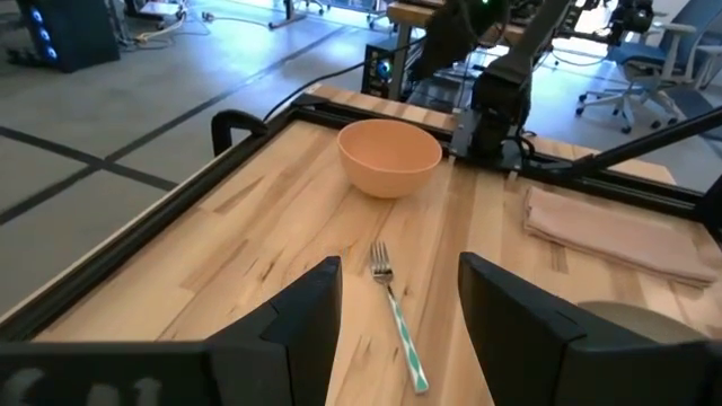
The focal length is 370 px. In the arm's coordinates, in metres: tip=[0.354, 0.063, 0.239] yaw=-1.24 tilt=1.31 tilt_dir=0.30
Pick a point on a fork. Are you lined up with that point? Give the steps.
Fork: pixel (381, 272)
Where the gripper would land if lowered straight down: below the image
Offset right in the image ≈ 0.039 m
Offset up in the image ≈ 0.230 m
Image right, in the arm's axes = (cos(yaw), sin(yaw)) = (cos(-1.24), sin(-1.24)) = (0.325, -0.946)
Image up, in the arm's axes = (-sin(yaw), cos(yaw)) = (0.946, 0.325)
Move = offset right * image right + offset up * image up = 0.039 * (0.325, -0.946) + 0.230 * (0.946, 0.325) = (0.230, 0.038) m
Target = tip + move = (0.354, 0.063) + (0.230, 0.038) = (0.584, 0.101) m
Length of the move = sqrt(0.230^2 + 0.038^2) = 0.233 m
Lined up (within 0.02 m)? 0.233 >= 0.02, so no
